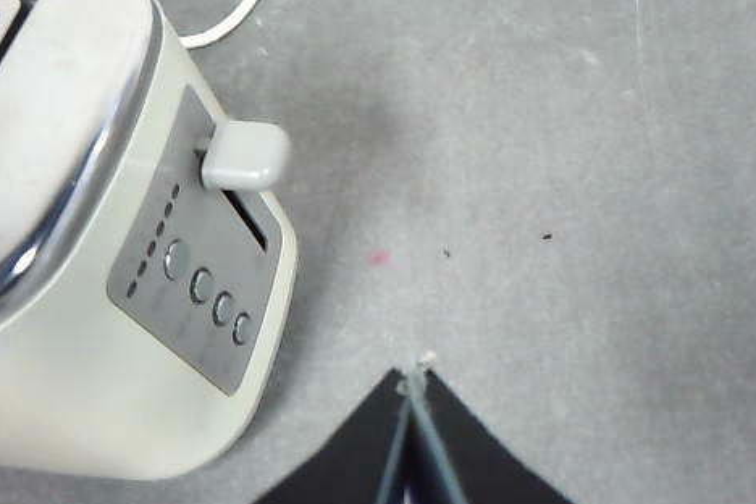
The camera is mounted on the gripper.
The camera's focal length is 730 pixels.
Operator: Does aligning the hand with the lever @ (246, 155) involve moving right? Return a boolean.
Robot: False
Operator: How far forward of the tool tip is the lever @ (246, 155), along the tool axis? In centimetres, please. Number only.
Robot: 13.8
